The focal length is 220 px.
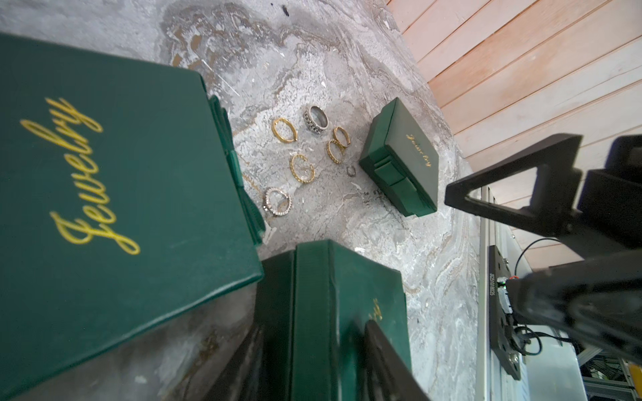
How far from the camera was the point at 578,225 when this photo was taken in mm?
151

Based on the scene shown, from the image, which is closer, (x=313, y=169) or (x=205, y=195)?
(x=205, y=195)

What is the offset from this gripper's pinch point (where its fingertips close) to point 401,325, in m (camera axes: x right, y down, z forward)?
(0.048, 0.012, 0.029)

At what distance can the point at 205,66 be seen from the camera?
0.135 metres

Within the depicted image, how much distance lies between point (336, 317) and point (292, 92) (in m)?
0.161

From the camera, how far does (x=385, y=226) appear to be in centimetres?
20.9

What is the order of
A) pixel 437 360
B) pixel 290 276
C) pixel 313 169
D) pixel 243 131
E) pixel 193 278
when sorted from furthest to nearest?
pixel 437 360 > pixel 313 169 > pixel 243 131 > pixel 290 276 > pixel 193 278

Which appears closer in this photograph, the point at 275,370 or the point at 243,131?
the point at 275,370

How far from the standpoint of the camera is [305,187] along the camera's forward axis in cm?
15.8

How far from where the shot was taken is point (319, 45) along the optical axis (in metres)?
0.230

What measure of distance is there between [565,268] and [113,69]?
0.169 meters

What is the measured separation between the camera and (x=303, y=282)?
89 millimetres

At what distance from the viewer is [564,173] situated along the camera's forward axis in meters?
0.146

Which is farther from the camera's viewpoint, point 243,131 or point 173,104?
point 243,131

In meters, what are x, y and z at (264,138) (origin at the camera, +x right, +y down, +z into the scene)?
(-0.033, -0.041, 0.148)

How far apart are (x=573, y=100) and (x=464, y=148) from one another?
18.7cm

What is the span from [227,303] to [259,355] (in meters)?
0.032

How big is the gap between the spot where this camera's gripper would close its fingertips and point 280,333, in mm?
16

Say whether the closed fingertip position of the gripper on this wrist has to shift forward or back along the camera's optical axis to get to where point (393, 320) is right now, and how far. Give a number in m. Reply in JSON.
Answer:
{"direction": "forward", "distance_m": 0.021}

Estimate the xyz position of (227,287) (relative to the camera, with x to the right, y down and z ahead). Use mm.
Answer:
(-29, 25, 74)

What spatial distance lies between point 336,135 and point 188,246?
0.529 ft

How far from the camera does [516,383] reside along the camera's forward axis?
0.299 meters

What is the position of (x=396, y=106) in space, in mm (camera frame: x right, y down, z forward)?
(81, -91, 221)

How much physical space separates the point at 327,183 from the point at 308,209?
3.2 cm

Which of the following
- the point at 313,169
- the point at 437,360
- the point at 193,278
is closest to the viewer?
the point at 193,278

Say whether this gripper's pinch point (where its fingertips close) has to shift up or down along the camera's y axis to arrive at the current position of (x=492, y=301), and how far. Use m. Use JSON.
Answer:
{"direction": "down", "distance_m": 0.079}

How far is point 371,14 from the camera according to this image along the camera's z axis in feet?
1.221
